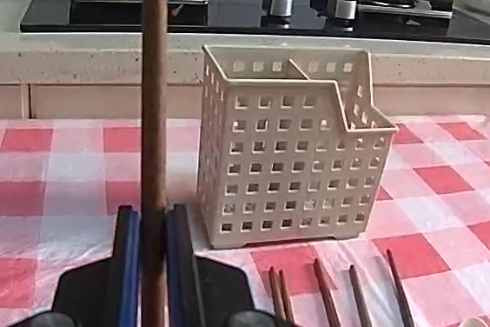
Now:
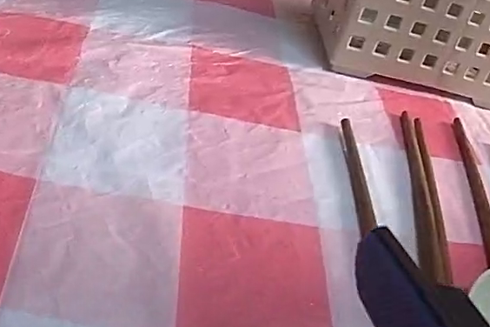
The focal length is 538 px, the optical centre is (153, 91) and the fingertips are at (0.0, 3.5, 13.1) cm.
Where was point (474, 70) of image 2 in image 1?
[325, 218]
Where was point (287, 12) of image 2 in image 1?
[180, 204]
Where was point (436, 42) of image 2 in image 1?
[287, 210]
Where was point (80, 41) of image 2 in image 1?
[33, 272]
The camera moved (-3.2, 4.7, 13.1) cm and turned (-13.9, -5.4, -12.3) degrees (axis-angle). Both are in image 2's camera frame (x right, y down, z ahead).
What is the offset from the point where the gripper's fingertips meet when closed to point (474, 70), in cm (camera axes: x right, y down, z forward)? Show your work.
In image 1: (325, 218)
Lens distortion: too large to triangulate
Depth by eye ≈ 29.3 cm
Right of the camera ≈ 20.1 cm
Down from the camera ≈ -1.3 cm
From the fingertips = (right, down, depth) − fingertips = (20.1, -1.3, 29.3) − (0.0, 3.5, 13.1) = (20.1, -4.8, 16.2) cm
Is that point where the fingertips would close? no
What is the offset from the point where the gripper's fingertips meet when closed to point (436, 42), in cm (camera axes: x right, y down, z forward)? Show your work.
In image 1: (287, 210)
Lens distortion: too large to triangulate
Depth by eye ≈ 28.1 cm
Right of the camera ≈ 16.5 cm
Down from the camera ≈ -2.9 cm
From the fingertips = (right, down, depth) − fingertips = (16.5, -2.9, 28.1) − (0.0, 3.5, 13.1) = (16.5, -6.4, 15.0) cm
Is that point where the fingertips would close? no
